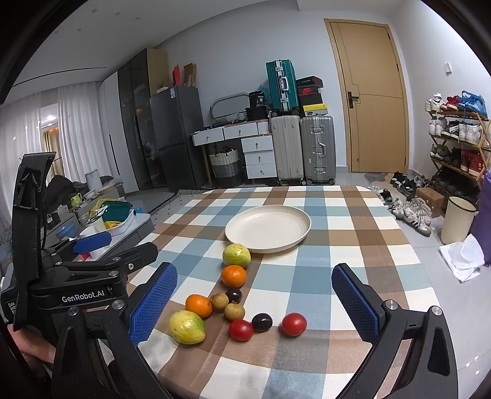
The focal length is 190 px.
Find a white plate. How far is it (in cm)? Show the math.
Pixel: (266, 229)
Edges: (225, 229), (309, 229)
Size in the image = 309 - 225 = 84 px
True size ≈ 19.6 cm
Distance = focal length · true size / size in the image = 190 · 19.6 / 84 = 44.3 cm
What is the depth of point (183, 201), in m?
2.139
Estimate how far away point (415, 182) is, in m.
1.391
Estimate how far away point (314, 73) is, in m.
1.772
